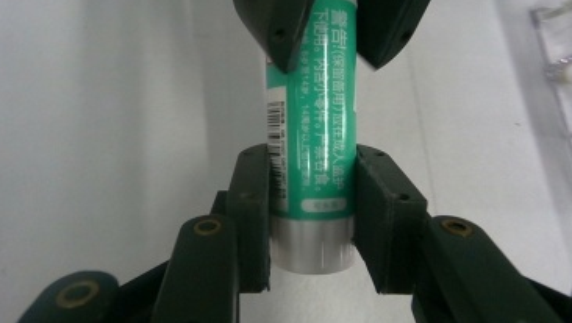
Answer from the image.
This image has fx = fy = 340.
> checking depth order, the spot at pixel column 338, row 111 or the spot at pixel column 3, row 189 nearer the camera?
The spot at pixel column 338, row 111.
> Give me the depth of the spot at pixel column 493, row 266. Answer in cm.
5.5 cm.
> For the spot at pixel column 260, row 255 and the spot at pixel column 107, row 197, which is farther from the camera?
The spot at pixel column 107, row 197.
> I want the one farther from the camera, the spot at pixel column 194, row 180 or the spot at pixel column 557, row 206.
The spot at pixel column 557, row 206.
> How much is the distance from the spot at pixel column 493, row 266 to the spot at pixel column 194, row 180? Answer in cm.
10.2 cm.
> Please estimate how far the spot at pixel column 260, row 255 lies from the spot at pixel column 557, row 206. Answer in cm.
18.2 cm.
